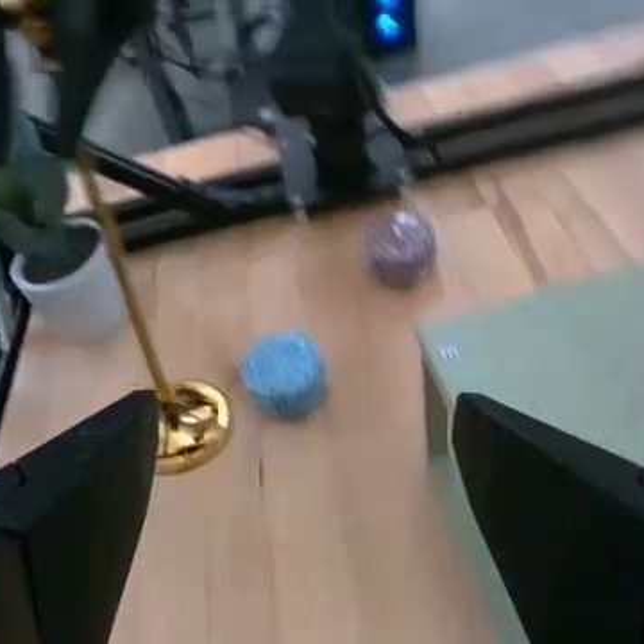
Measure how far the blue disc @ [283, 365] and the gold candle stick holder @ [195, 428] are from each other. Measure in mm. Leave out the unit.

90

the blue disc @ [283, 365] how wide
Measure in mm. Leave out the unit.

57

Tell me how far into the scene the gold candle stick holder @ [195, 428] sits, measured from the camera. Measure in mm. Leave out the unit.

458

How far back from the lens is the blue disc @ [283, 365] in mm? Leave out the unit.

428

